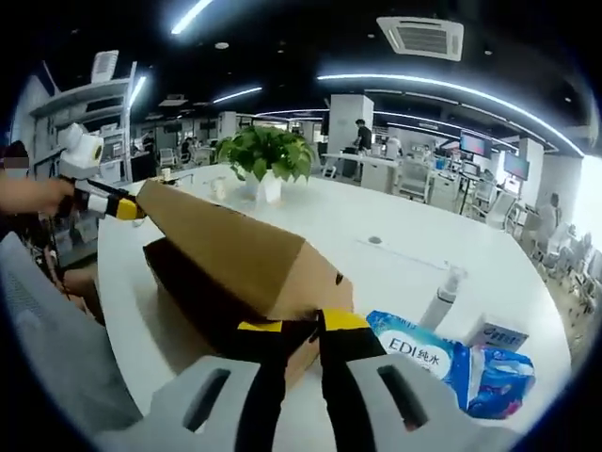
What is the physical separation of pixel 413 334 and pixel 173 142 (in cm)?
701.8

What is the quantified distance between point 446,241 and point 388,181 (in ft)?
9.04

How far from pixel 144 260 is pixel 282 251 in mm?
450

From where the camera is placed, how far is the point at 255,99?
5.36 m

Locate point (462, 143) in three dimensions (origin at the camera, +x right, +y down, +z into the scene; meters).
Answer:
(2.424, -1.196, 2.074)

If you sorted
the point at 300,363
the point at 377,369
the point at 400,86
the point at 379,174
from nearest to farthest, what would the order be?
the point at 377,369
the point at 300,363
the point at 379,174
the point at 400,86

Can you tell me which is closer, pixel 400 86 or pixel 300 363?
pixel 300 363

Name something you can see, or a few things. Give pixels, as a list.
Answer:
- blue pack [451, 363]

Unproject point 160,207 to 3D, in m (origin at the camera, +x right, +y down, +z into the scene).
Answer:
(-0.143, -0.015, 0.164)

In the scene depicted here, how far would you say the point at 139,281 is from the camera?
11.37 inches

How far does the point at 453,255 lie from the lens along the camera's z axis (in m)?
0.43

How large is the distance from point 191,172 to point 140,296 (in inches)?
54.46

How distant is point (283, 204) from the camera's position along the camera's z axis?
73.5 centimetres

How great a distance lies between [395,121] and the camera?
539.0 centimetres

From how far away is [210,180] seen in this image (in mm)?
1104

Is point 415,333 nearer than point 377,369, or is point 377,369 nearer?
point 377,369

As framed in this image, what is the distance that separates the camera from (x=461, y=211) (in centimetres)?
250.9

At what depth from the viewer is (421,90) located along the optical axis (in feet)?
10.99
